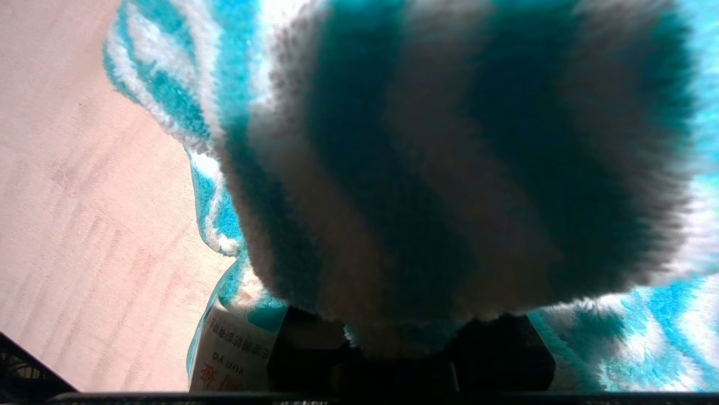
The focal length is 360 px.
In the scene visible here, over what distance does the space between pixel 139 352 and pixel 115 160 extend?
7.8 cm

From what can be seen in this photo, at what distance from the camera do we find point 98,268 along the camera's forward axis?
147mm

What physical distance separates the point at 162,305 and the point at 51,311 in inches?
1.93

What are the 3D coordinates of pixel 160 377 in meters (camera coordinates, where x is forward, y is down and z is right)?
(0.147, 0.070, -0.082)

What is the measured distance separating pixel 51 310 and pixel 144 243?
5.1 centimetres

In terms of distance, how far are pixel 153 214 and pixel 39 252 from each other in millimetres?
54

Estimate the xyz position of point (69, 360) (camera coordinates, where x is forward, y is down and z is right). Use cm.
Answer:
(15.0, 6.5, -12.1)

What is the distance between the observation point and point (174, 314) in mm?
145

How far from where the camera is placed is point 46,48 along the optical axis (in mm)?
145

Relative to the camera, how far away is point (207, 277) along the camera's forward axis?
0.468 ft

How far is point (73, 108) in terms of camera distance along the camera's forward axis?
5.70 inches

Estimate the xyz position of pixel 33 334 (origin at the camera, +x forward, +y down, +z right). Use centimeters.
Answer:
(15.1, 5.4, -13.7)

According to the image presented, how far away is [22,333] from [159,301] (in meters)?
0.063

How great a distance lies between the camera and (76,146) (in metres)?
0.145

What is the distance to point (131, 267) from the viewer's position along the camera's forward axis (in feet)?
0.478

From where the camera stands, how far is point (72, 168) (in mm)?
146

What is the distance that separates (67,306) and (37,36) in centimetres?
11.0

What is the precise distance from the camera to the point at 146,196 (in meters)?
0.143
